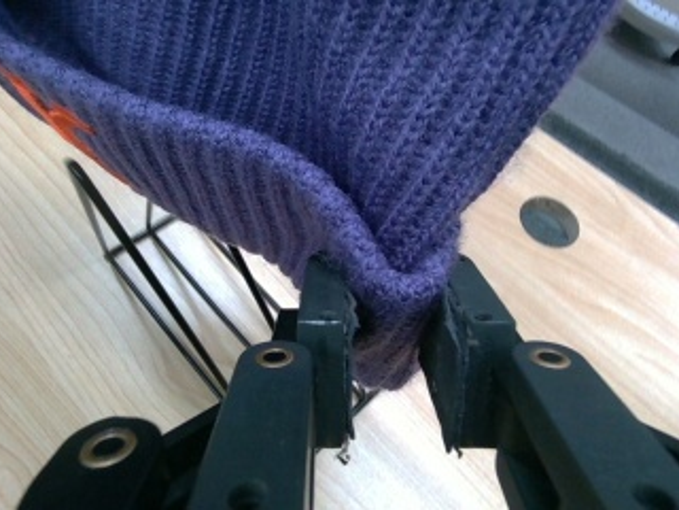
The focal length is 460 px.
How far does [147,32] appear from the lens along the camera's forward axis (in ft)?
0.295

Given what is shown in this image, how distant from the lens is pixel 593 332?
1.049ft

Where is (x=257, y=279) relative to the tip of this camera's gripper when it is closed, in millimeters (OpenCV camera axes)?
(-66, 10, 204)

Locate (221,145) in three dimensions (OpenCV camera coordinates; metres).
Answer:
(-0.020, -0.019, 0.079)

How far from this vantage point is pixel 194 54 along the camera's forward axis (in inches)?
3.50

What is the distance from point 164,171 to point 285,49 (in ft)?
0.109

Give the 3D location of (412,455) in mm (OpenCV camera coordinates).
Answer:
(43, 118, 270)

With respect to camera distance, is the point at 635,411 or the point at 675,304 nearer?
the point at 635,411

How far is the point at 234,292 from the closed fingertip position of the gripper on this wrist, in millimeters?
216

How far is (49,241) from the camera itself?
32.0 centimetres

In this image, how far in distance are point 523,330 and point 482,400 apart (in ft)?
0.879

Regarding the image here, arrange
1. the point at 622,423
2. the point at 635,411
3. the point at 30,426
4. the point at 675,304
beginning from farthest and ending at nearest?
the point at 675,304
the point at 635,411
the point at 30,426
the point at 622,423

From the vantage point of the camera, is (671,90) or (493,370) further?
(671,90)

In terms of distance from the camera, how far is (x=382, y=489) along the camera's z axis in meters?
0.259

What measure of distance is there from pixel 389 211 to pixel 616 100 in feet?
5.144

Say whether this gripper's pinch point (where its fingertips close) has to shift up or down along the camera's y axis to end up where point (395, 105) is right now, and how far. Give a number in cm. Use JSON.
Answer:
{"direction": "up", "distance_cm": 2.9}

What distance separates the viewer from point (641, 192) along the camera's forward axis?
117.4 centimetres

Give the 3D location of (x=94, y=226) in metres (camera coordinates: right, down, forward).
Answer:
(-0.174, -0.020, 0.329)

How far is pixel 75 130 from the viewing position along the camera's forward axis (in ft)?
0.298

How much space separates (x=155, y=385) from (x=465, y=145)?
263 millimetres

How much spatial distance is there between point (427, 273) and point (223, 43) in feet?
0.189

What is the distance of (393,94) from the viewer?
0.228ft

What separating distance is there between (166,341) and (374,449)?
0.474 ft

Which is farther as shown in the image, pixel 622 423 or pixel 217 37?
pixel 217 37

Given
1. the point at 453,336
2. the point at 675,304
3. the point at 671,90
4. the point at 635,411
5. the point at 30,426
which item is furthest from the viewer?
the point at 671,90

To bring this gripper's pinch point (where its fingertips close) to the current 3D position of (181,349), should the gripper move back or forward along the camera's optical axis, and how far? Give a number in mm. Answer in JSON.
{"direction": "forward", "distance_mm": 175}

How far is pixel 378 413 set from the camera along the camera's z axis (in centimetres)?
28.1
